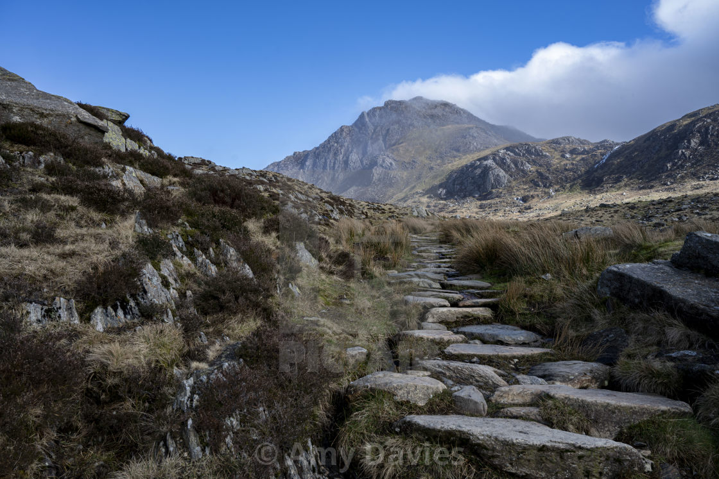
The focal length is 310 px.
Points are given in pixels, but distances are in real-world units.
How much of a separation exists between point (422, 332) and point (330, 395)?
1857mm

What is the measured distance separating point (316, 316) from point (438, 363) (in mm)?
2410

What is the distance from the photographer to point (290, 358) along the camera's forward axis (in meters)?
3.47

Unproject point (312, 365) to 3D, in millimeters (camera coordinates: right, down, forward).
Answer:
(-531, 1423, 3479)

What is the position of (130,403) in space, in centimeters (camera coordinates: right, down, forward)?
(-184, 132, 249)

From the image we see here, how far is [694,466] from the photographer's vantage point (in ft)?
7.23

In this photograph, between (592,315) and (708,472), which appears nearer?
(708,472)

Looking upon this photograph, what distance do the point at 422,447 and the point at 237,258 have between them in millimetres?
4634

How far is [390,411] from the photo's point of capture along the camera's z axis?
2912mm

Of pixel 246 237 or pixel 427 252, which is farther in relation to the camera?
pixel 427 252

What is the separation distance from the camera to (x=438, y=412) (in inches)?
116

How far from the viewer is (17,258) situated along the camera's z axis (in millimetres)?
3486

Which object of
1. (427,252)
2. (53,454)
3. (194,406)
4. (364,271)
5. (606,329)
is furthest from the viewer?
(427,252)

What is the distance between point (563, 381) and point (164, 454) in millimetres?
3770

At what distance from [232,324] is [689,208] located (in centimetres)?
2062

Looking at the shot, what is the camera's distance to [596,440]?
7.42 feet

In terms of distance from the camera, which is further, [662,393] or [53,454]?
[662,393]

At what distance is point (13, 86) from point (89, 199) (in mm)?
8661

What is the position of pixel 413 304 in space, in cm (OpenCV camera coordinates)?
(100, 119, 567)

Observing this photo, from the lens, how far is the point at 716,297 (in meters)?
3.44

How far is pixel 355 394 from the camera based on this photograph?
3230 millimetres

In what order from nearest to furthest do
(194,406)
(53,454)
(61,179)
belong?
(53,454)
(194,406)
(61,179)

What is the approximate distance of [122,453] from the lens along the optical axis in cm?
224
